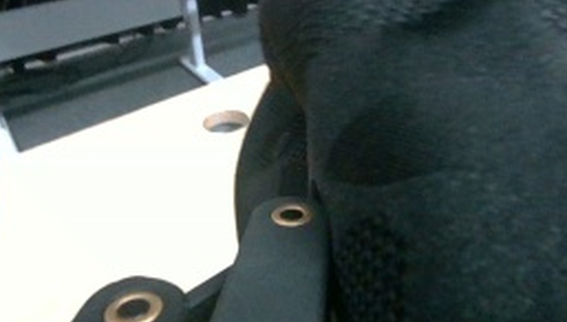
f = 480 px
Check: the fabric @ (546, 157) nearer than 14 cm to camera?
Yes.
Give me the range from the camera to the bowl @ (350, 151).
Not visible.
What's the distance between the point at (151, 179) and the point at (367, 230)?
39.9 cm.
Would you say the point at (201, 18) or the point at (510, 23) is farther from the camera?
The point at (201, 18).
